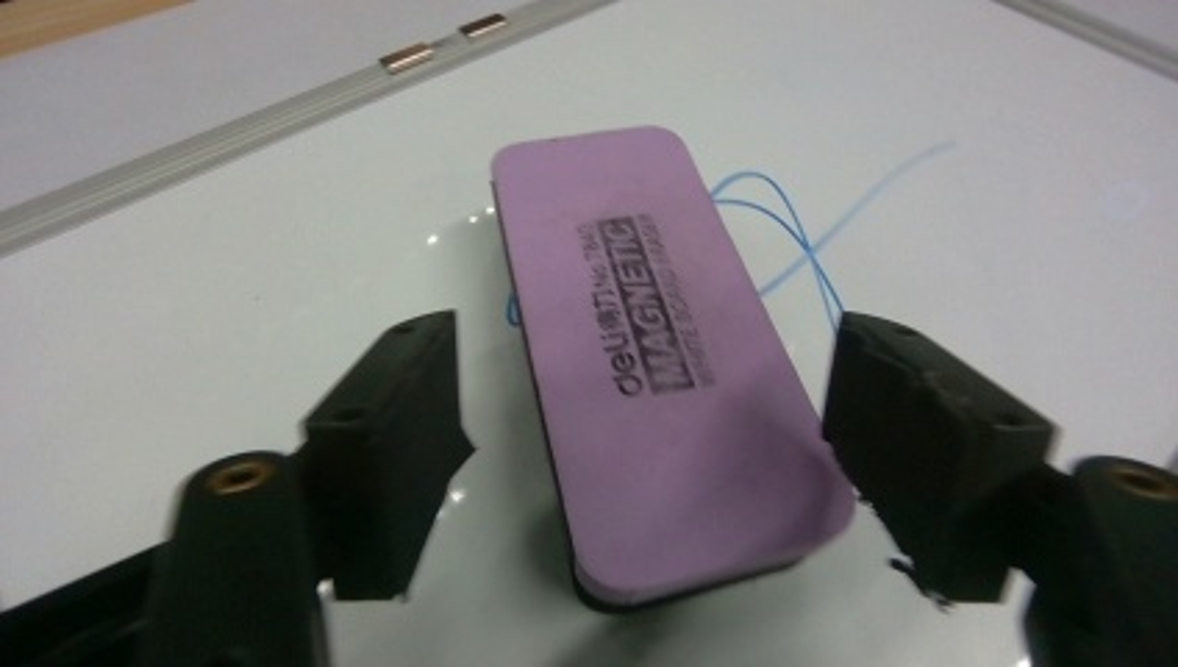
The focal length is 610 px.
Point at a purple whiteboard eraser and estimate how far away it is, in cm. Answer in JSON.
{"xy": [701, 482], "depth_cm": 10.5}
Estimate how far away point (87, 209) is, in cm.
17.4
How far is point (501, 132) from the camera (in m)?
0.199
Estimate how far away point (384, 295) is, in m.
0.161
